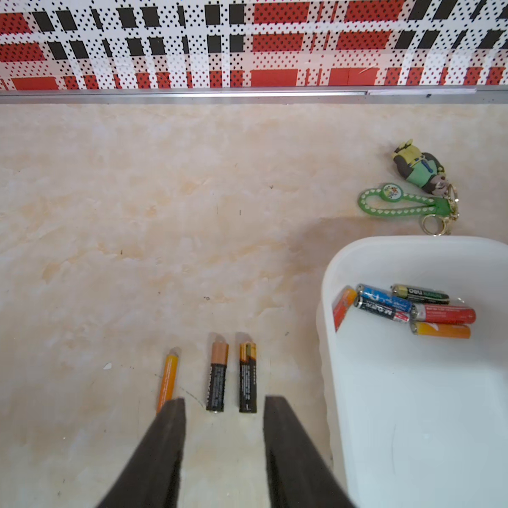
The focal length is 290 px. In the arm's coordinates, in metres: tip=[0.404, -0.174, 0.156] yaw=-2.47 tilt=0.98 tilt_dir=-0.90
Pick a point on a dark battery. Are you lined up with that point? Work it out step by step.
Dark battery: pixel (247, 383)
Spot straight below the gripper: (223, 418)
Offset right in the image ≈ 0.020 m
Offset up in the image ≈ 0.022 m
Image right, in the arm's axes = (cos(yaw), sin(yaw)) = (cos(-2.47), sin(-2.47)) = (-0.783, -0.622)
Image up, in the arm's axes = (-sin(yaw), cos(yaw)) = (0.622, -0.783)
Move = offset right * image right + offset up * image up = 0.020 * (-0.783, -0.622) + 0.022 * (0.622, -0.783) = (-0.002, -0.030) m
Target = tip + move = (0.404, -0.174) + (-0.002, -0.030) = (0.402, -0.204) m
Distance to move = sqrt((-0.002)^2 + (-0.030)^2) = 0.030 m
Lined up (within 0.02 m)? 0.030 >= 0.02, so no
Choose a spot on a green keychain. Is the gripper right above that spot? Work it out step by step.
Green keychain: pixel (439, 208)
Spot straight below the gripper: (223, 418)
Offset right in the image ≈ 0.226 m
Offset up in the image ≈ 0.177 m
Image right, in the arm's axes = (cos(yaw), sin(yaw)) = (cos(-2.47), sin(-2.47)) = (-0.783, -0.622)
Image up, in the arm's axes = (-sin(yaw), cos(yaw)) = (0.622, -0.783)
Move = offset right * image right + offset up * image up = 0.226 * (-0.783, -0.622) + 0.177 * (0.622, -0.783) = (-0.067, -0.279) m
Target = tip + move = (0.404, -0.174) + (-0.067, -0.279) = (0.337, -0.453) m
Distance to move = sqrt((-0.067)^2 + (-0.279)^2) = 0.287 m
Lined up (within 0.02 m)? 0.287 >= 0.02, so no
